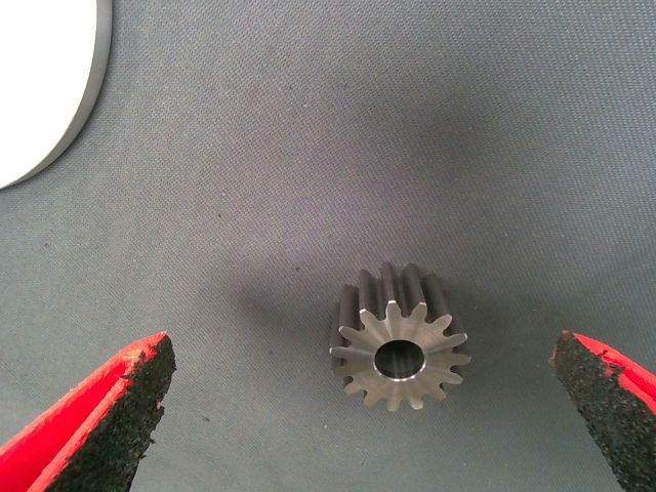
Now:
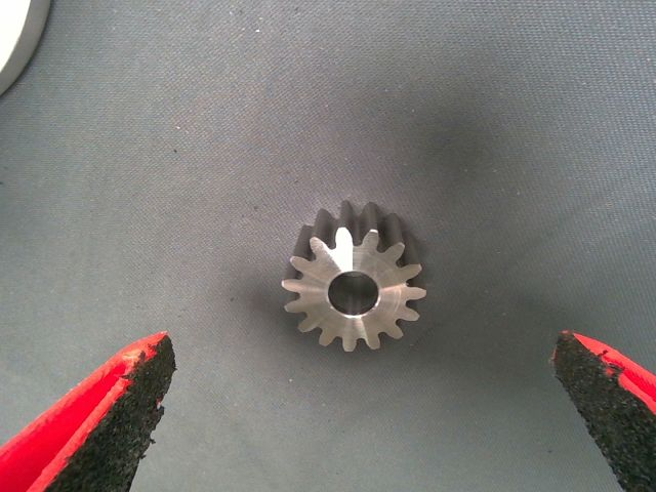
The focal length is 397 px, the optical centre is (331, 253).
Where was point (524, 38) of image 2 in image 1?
[567, 112]
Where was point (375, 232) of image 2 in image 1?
[424, 304]
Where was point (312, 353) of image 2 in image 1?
[347, 401]
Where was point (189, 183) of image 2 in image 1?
[232, 246]
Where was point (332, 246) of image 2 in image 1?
[381, 317]
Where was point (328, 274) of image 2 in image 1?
[375, 343]
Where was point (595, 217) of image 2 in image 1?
[631, 277]
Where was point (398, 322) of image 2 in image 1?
[441, 385]
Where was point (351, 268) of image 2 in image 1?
[398, 337]
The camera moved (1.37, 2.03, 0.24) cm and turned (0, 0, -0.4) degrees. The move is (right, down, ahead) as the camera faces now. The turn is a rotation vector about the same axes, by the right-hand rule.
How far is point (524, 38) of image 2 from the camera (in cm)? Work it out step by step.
In image 1: (567, 112)
Lens distortion: small
With the camera's turn undone = (567, 112) rotated by (0, 0, 0.4) degrees = (568, 114)
Parallax in y = 114 − 38 = 76 px
Pixels from centre = 114 − 253 = -139 px
Depth = (focal length × move down − pixels from centre × move ahead) ÷ parallax = (397 × 2.03 − (-139) × 0.24) ÷ 76 = (805.91 − (-33.36)) ÷ 76 = 839.27 ÷ 76 = 11.0 cm
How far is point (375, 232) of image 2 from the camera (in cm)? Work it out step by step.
In image 1: (424, 304)
Lens distortion: small
With the camera's turn undone = (424, 304) rotated by (0, 0, 0.4) degrees = (424, 305)
Parallax in y = 305 − 232 = 73 px
Pixels from centre = 305 − 253 = 52 px
Depth = (focal length × move down − pixels from centre × move ahead) ÷ parallax = (397 × 2.03 − 52 × 0.24) ÷ 73 = (805.91 − 12.48) ÷ 73 = 793.43 ÷ 73 = 10.9 cm
